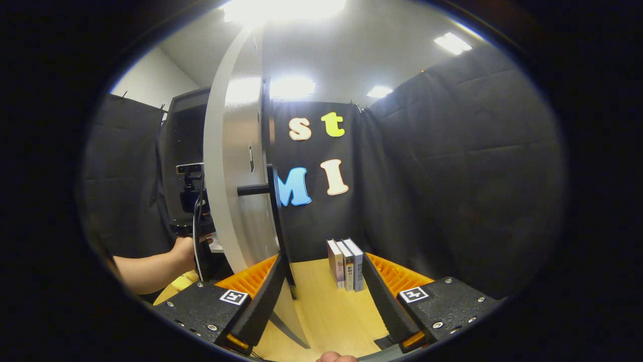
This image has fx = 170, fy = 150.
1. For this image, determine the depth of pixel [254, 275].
100 millimeters
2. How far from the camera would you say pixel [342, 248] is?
586 millimeters
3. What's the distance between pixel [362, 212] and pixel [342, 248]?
616 millimeters
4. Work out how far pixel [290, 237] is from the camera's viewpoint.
981 millimeters
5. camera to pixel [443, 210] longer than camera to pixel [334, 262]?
yep
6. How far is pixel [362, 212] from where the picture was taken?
1158 millimeters
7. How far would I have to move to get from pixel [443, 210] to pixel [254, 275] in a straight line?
867 millimeters
